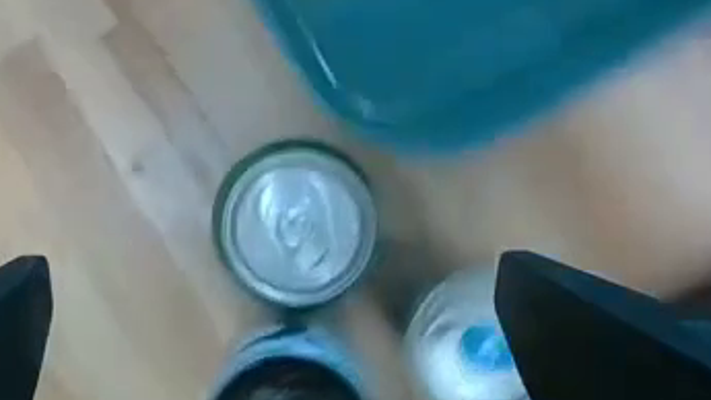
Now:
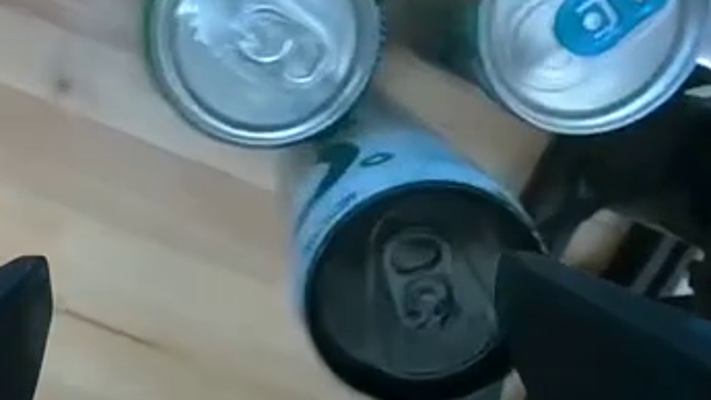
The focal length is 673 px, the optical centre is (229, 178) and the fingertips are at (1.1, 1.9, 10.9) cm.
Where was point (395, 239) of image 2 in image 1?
[299, 391]
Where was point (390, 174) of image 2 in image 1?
[318, 353]
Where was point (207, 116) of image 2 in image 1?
[231, 247]
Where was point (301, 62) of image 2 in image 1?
[308, 258]
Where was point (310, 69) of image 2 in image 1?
[310, 265]
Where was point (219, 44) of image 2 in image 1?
[269, 214]
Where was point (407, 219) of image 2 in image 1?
[312, 383]
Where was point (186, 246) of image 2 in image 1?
[132, 330]
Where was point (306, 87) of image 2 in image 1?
[300, 274]
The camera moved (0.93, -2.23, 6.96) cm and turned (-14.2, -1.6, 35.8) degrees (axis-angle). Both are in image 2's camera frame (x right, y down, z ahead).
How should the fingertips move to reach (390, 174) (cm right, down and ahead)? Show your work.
Match in image 1: (318, 353)
Lens distortion: small
With the camera's turn undone = (318, 353) rotated by (14.2, 1.6, -35.8) degrees = (368, 105)
Disparity in y = 105 - 174 = -69 px
Pixels from centre = 105 - 178 = -73 px
Depth = (focal length * move down - pixels from centre * move ahead) / disparity = (673 * (-2.23) - (-73) * 6.96) / (-69) = (-1500.79 - (-508.08)) / (-69) = -992.71 / (-69) = 14.4 cm
Right of the camera = (x - centre x) * depth / focal length = (390 - 229) * 14.4 / 673 = 3.4 cm
Down from the camera = (y - centre y) * depth / focal length = (174 - 178) * 14.4 / 673 = -0.1 cm
Offset = (right, down, depth) - fingertips = (3.4, -0.1, 14.4) - (1.1, 1.9, 10.9) = (2.3, -2.0, 3.5) cm
Between the fingers? no
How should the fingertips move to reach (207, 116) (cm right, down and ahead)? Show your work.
Match in image 1: (231, 247)
Lens distortion: small
With the camera's turn undone = (231, 247) rotated by (14.2, 1.6, -35.8) degrees = (238, 70)
Disparity in y = 70 - 116 = -46 px
Pixels from centre = 70 - 178 = -108 px
Depth = (focal length * move down - pixels from centre * move ahead) / disparity = (673 * (-2.23) - (-108) * 6.96) / (-46) = (-1500.79 - (-751.68)) / (-46) = -749.11 / (-46) = 16.3 cm
Right of the camera = (x - centre x) * depth / focal length = (207 - 229) * 16.3 / 673 = -0.5 cm
Down from the camera = (y - centre y) * depth / focal length = (116 - 178) * 16.3 / 673 = -1.5 cm
Offset = (right, down, depth) - fingertips = (-0.5, -1.5, 16.3) - (1.1, 1.9, 10.9) = (-1.6, -3.4, 5.4) cm
Between the fingers? no
